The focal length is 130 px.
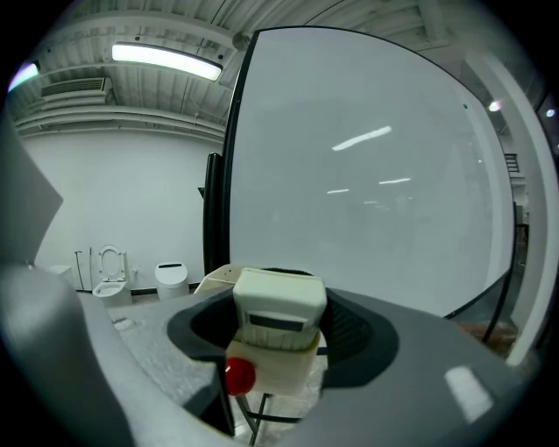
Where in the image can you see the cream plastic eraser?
(278, 298)

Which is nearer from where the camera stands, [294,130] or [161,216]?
[294,130]

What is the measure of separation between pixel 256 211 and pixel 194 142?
103.38 inches

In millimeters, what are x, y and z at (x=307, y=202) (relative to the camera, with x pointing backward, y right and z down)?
(-159, 34, -25)

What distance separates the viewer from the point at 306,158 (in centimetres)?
16.0

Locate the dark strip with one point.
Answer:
(280, 322)

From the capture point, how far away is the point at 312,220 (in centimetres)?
15.7

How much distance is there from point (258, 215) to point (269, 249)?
0.150 ft

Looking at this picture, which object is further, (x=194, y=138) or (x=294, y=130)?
(x=194, y=138)

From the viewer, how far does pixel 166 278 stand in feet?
3.775

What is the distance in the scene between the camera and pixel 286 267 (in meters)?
0.160

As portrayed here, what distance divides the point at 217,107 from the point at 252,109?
2386 mm

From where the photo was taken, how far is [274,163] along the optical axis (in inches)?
6.50

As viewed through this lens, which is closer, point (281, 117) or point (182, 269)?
point (281, 117)

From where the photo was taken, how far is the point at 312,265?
15.5cm

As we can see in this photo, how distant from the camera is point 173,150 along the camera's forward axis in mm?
1650

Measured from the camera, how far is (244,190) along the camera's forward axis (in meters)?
0.170

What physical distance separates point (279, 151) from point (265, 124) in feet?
0.174

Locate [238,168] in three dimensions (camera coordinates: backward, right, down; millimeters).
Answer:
(-172, -57, -76)
